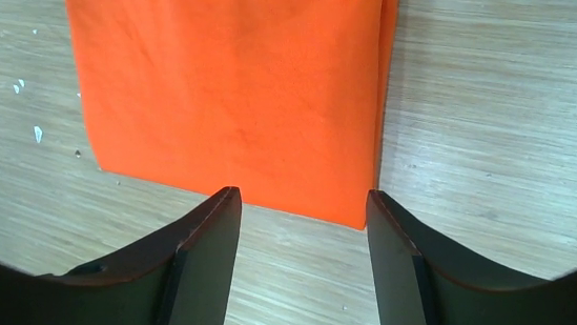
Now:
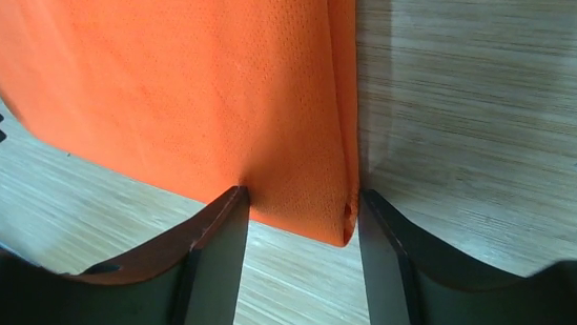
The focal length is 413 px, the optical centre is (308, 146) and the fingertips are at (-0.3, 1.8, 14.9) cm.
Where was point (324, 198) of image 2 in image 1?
[357, 197]
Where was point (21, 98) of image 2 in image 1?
[112, 135]
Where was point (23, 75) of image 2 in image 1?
[125, 118]
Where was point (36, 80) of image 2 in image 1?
[137, 123]
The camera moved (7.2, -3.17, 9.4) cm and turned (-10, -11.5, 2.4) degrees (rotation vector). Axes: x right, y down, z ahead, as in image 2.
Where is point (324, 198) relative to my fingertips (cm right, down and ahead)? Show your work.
In image 1: (357, 197)
Lens distortion: small
With the camera's turn undone = (357, 197) rotated by (10, 11.5, -2.4) degrees = (445, 121)
Parallax in x = 445 - 324 = 121 px
Pixels from centre = 445 - 308 = 137 px
Depth = (focal length · move right - pixels from centre · move ahead) / parallax = (413 · 7.2 - 137 · 9.4) / 121 = (2973.6 - 1287.8) / 121 = 1685.8 / 121 = 13.9 cm
Right of the camera = (x - centre x) · depth / focal length = (324 - 308) · 13.9 / 413 = 0.5 cm
Down from the camera = (y - centre y) · depth / focal length = (198 - 146) · 13.9 / 413 = 1.8 cm
From the fingertips = (right, down, depth) - fingertips = (0.5, 1.8, 13.9) - (-0.3, 1.8, 14.9) = (0.8, 0.0, -1.0) cm
Would the fingertips close on that exact spot? yes
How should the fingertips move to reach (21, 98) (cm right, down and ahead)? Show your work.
In image 1: (112, 135)
Lens distortion: small
With the camera's turn undone = (112, 135) rotated by (10, 11.5, -2.4) degrees = (202, 71)
Parallax in x = 202 - 21 = 181 px
Pixels from centre = 202 - 308 = -106 px
Depth = (focal length · move right - pixels from centre · move ahead) / parallax = (413 · 7.2 - (-106) · 9.4) / 181 = (2973.6 - (-996.4)) / 181 = 3970 / 181 = 21.9 cm
Right of the camera ≈ -15.4 cm
Down from the camera ≈ -2.6 cm
From the fingertips = (right, down, depth) - fingertips = (-15.4, -2.6, 21.9) - (-0.3, 1.8, 14.9) = (-15.1, -4.4, 7.0) cm
Would the fingertips close on that exact spot? no
